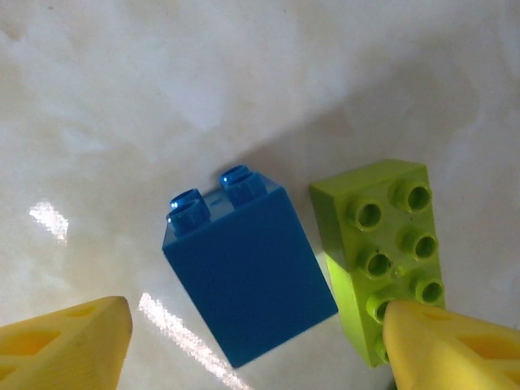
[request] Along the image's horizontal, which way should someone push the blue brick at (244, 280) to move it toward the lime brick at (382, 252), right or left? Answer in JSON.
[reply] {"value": "right"}
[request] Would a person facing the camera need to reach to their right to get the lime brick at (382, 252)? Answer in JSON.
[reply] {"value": "no"}
